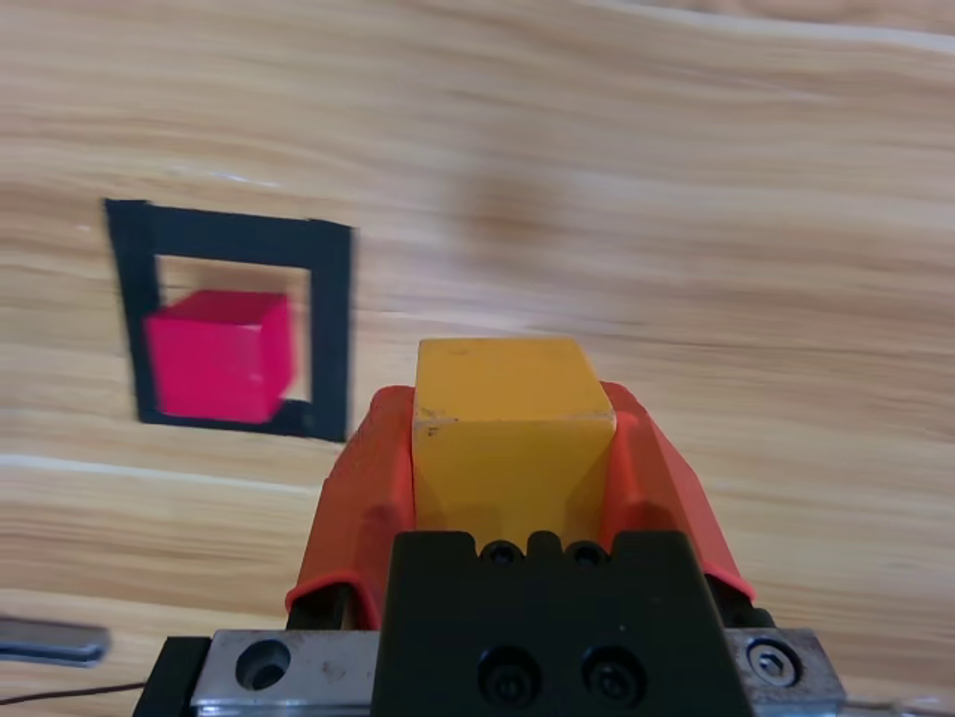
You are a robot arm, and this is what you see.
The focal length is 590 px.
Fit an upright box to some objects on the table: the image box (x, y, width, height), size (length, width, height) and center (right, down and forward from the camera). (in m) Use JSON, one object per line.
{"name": "red cube", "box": [146, 290, 148, 133], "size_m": [0.044, 0.042, 0.039], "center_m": [-0.100, -0.004, 0.237]}

